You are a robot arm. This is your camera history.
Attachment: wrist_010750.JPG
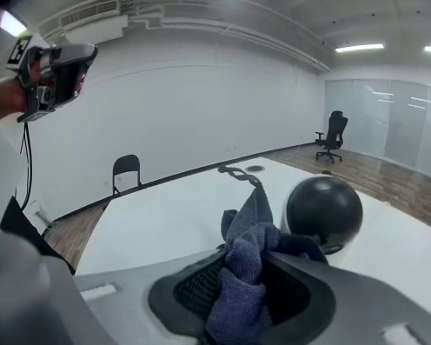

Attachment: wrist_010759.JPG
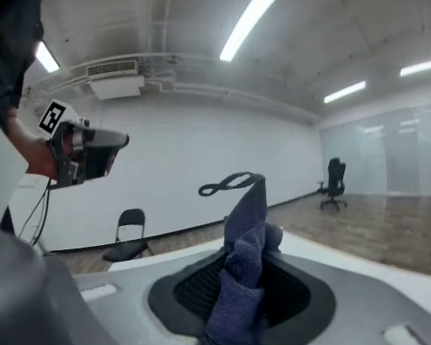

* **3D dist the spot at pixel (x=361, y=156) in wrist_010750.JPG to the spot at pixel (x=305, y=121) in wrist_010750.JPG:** 1.93 m
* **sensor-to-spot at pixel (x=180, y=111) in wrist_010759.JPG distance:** 2.61 m
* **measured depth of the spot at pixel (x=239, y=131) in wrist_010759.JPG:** 2.98 m
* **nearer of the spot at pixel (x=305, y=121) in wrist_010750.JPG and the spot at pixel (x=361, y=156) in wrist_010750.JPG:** the spot at pixel (x=361, y=156) in wrist_010750.JPG
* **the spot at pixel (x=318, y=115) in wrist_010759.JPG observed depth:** 3.61 m
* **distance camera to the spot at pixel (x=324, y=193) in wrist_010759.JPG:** 2.18 m
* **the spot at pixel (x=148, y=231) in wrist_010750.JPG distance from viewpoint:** 0.23 m
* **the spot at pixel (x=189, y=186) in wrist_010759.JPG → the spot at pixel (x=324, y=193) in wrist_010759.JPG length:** 2.85 m
